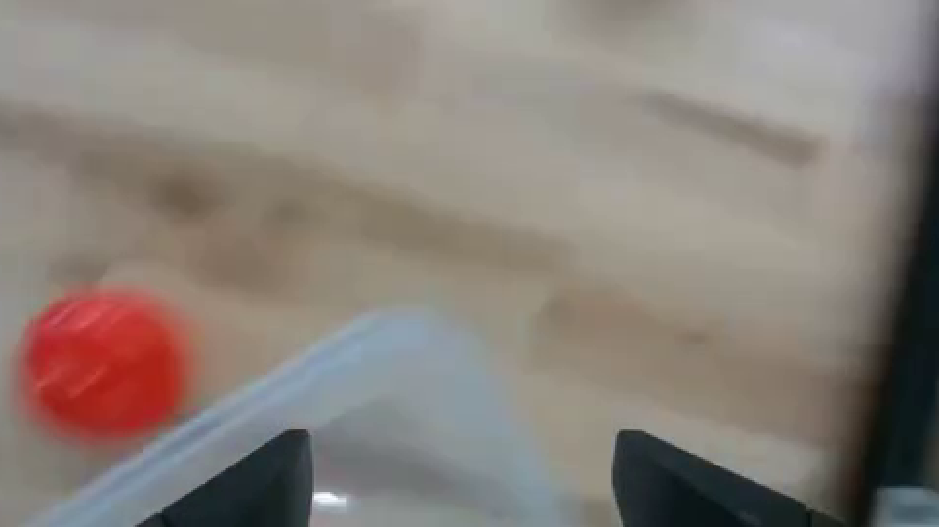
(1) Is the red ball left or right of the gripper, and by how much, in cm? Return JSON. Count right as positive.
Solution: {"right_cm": -13.5}
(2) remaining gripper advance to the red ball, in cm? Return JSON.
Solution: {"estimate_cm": 13.3}
